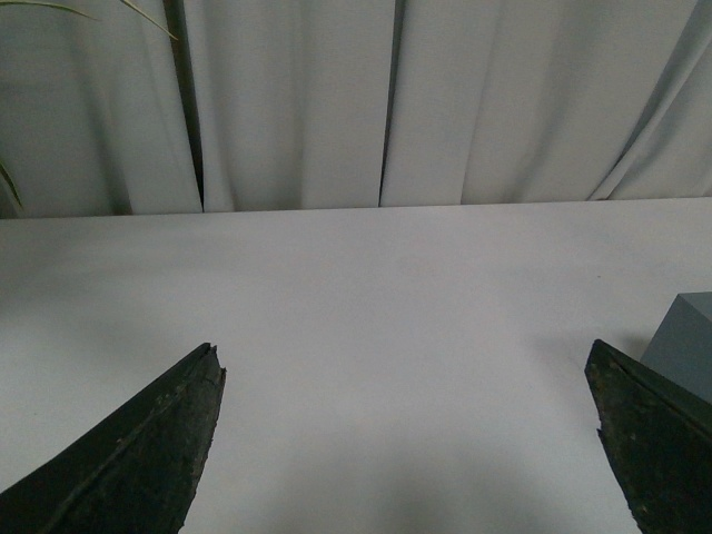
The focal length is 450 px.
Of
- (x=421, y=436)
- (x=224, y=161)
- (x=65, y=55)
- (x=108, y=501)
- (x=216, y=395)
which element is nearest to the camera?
(x=108, y=501)

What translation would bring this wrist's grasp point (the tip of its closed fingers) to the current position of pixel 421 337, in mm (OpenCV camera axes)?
(45, 36, 275)

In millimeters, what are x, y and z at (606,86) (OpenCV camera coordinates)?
(281, -210, 493)

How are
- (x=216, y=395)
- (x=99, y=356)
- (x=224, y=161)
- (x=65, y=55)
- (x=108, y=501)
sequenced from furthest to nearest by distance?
(x=224, y=161)
(x=65, y=55)
(x=99, y=356)
(x=216, y=395)
(x=108, y=501)

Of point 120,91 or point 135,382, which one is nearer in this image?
point 135,382

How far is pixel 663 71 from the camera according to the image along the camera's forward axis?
0.495 metres

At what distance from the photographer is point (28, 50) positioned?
406 mm

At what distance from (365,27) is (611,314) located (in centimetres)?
35.8

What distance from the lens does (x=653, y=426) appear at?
0.076m

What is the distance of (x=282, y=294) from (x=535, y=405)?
0.236 metres

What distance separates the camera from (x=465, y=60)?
0.449 m

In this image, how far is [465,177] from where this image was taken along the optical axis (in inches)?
21.98

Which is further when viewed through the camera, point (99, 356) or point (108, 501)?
point (99, 356)

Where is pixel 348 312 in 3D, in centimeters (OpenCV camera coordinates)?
(-0.6, 3.5, 40.2)

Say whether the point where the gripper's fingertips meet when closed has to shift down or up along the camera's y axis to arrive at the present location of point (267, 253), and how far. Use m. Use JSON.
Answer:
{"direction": "up", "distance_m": 0.040}

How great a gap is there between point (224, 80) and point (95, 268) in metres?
0.230

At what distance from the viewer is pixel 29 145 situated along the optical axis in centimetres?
46.5

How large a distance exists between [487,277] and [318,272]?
173 millimetres

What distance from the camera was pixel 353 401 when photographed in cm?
32.0

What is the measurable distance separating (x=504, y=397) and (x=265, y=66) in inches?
15.08

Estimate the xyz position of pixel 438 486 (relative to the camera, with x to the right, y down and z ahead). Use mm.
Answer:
(51, 130, 268)

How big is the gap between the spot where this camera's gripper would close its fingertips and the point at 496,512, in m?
0.209

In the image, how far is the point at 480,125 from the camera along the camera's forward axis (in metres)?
0.515

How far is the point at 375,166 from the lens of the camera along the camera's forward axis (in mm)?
525

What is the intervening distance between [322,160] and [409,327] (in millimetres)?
237

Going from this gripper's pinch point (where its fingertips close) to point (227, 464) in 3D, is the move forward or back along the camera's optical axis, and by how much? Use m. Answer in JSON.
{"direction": "forward", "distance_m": 0.173}

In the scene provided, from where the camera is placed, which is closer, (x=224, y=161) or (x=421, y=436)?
(x=421, y=436)
